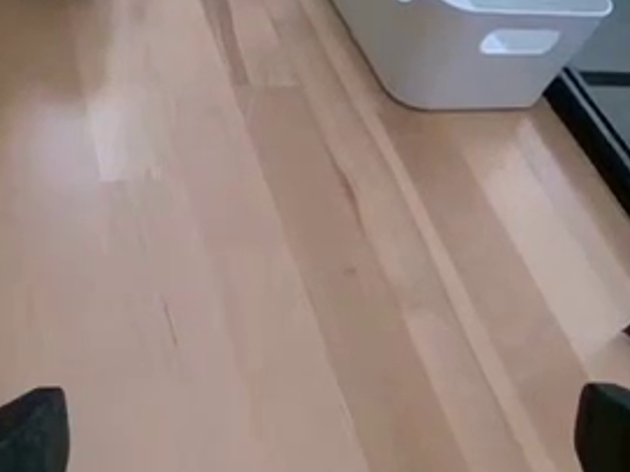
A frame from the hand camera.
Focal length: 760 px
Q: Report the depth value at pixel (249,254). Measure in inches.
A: Roughly 15.7 inches
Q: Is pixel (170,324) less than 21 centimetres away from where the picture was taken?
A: No
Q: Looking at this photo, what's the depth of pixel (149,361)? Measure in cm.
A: Roughly 33.7 centimetres
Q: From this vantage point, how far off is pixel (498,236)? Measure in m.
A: Roughly 0.466 metres
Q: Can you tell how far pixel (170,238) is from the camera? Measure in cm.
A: Roughly 39.0 centimetres
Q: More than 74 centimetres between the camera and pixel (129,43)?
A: No
